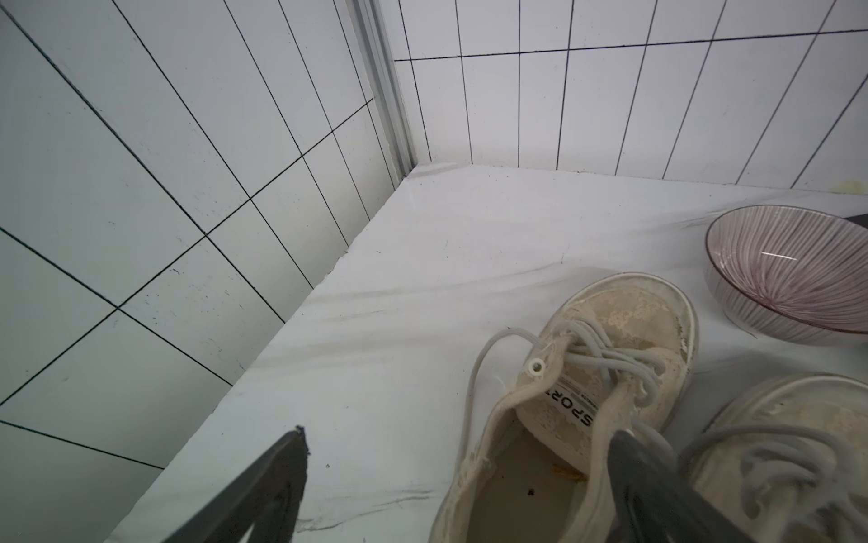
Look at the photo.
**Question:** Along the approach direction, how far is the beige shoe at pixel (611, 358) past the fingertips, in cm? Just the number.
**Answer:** 6.1

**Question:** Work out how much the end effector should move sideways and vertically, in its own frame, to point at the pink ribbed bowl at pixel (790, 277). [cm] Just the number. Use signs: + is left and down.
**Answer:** -26.6, 2.1

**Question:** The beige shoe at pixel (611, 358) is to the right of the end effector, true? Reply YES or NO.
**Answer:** YES

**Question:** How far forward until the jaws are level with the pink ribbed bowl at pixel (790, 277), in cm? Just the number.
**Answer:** 14.6

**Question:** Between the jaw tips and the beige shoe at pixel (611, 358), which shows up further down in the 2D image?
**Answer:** the jaw tips

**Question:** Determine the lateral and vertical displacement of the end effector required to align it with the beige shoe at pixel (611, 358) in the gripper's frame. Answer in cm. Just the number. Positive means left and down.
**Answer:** -8.6, 2.2

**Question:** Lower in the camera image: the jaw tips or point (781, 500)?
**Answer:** point (781, 500)

